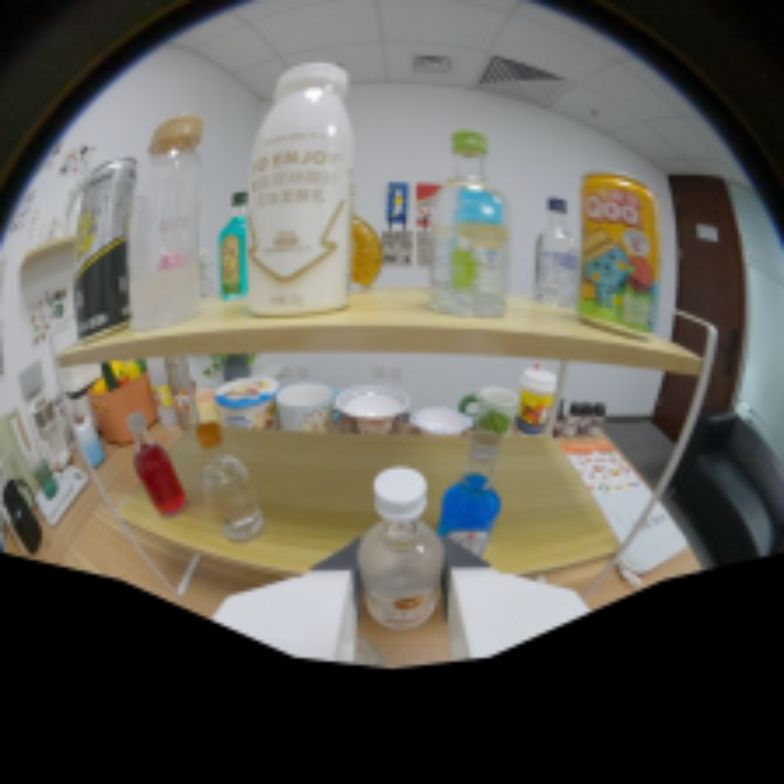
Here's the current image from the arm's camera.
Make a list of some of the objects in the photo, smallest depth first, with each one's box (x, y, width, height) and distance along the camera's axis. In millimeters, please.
- white milk bottle: [245, 63, 109, 252], 96 mm
- orange drink can: [578, 172, 84, 164], 110 mm
- clear bottle with green cap: [430, 130, 81, 188], 113 mm
- blue glass bottle: [438, 430, 62, 126], 176 mm
- clear bottle with cork: [196, 420, 66, 122], 182 mm
- small red bottle: [126, 413, 60, 101], 188 mm
- green glass bottle: [217, 192, 31, 109], 220 mm
- yellow bottle with white cap: [518, 364, 38, 70], 592 mm
- white bowl: [336, 385, 74, 49], 620 mm
- white bowl: [410, 406, 62, 28], 644 mm

